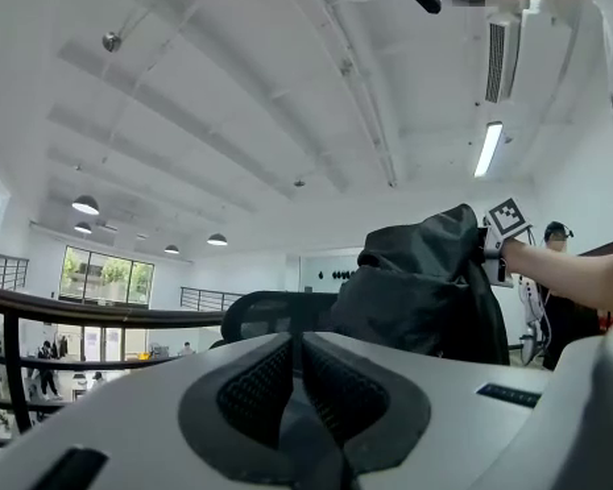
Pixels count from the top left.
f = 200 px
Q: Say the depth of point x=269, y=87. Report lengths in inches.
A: Point x=269, y=87 sits about 88.6 in away.
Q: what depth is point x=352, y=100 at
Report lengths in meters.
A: I'd say 2.162 m.
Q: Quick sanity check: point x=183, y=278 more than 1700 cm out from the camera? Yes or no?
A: No.
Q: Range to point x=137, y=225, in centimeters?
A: 533.8 cm or so.
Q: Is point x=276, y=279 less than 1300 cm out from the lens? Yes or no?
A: Yes.
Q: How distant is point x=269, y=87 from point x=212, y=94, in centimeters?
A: About 87.3 cm apart.
